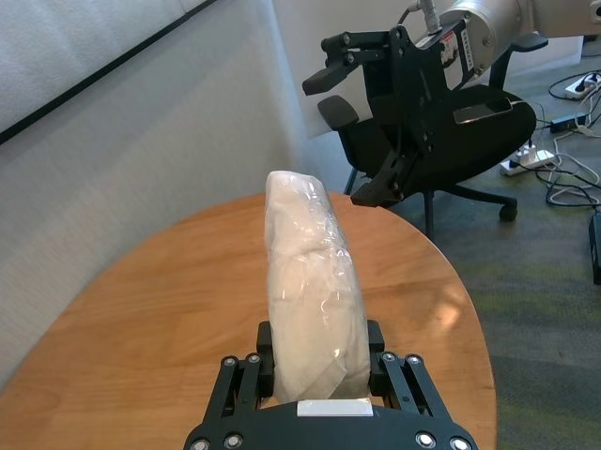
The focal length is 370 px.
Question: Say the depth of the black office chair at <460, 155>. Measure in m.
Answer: It's 1.026 m away.

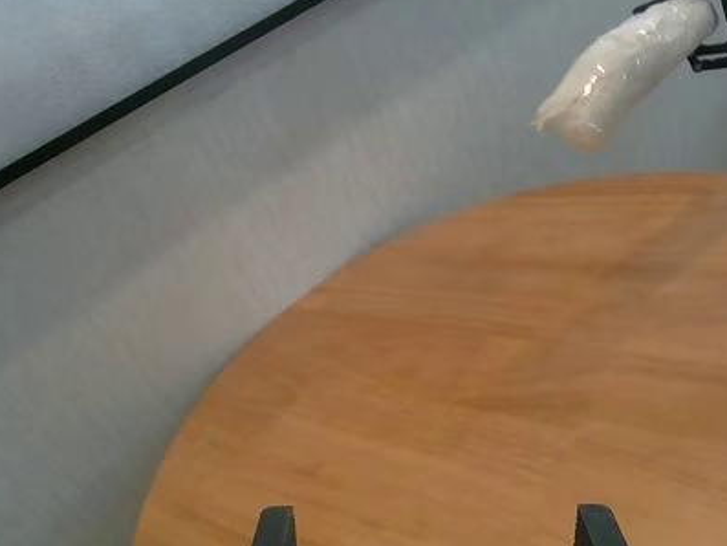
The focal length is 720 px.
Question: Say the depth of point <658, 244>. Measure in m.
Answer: It's 0.570 m away.

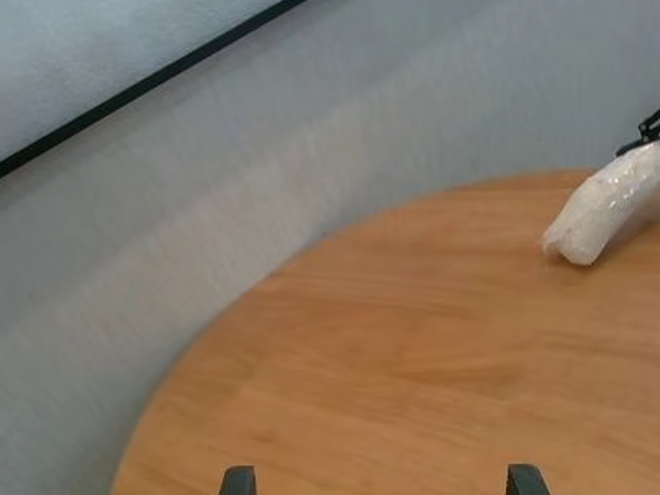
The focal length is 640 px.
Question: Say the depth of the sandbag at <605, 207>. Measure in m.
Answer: It's 0.514 m away.

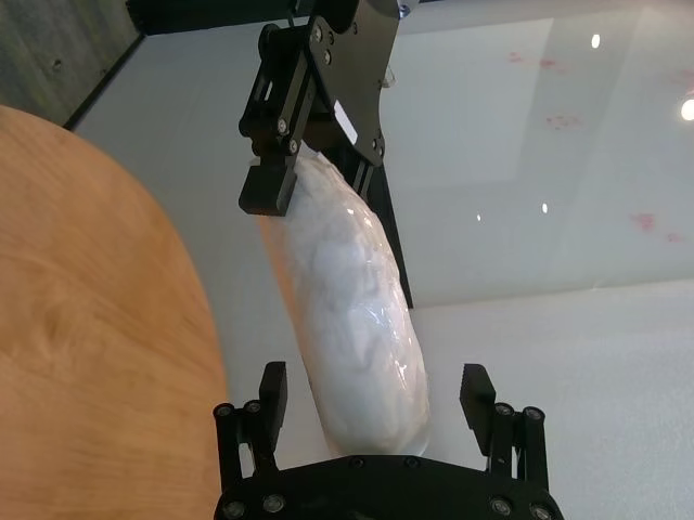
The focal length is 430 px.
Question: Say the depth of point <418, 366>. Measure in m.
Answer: It's 0.150 m away.

